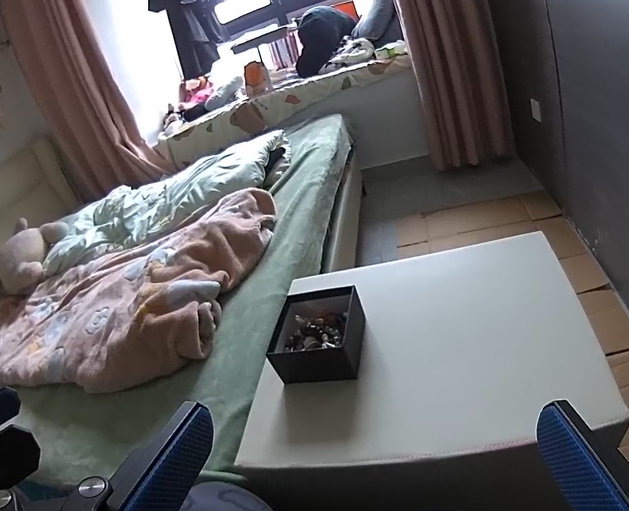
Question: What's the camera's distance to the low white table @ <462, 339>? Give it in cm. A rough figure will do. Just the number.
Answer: 44

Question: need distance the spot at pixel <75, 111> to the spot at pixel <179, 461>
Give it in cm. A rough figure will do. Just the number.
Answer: 252

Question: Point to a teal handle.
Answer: Can't see any teal handle

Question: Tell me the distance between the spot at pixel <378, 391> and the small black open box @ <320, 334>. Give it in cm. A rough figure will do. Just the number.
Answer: 11

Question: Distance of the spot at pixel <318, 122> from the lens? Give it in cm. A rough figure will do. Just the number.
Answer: 175

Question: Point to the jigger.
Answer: No jigger in view

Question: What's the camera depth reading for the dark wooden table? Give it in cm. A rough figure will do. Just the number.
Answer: Not in this picture

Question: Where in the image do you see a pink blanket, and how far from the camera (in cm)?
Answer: <117, 308>, 68 cm

